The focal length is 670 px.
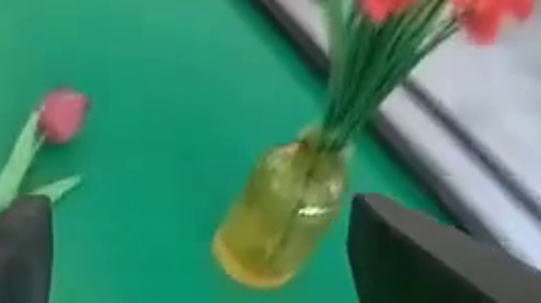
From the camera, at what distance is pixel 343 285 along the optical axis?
511 mm

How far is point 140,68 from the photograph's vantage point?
572 millimetres

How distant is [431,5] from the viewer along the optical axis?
345 mm

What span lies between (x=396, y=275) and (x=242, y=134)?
471mm

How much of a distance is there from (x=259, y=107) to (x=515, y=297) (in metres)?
0.52

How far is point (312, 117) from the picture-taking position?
0.61 metres

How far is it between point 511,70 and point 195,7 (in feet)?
6.40

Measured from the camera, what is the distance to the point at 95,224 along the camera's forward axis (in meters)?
0.46

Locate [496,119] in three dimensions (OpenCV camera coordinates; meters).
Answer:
(0.671, -0.102, 2.195)

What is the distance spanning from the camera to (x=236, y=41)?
2.099 feet

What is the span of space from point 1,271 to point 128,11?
570mm

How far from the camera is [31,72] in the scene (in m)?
0.52

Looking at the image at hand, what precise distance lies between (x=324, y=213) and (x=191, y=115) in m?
0.17

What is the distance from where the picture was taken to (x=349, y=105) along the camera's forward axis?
1.301ft

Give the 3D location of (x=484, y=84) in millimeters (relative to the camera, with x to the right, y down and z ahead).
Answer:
(667, -219, 2294)

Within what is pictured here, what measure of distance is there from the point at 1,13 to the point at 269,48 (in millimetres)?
256

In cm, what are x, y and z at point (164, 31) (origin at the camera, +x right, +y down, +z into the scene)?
(-10.0, -11.3, 61.2)

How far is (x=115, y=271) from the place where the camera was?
0.45 m
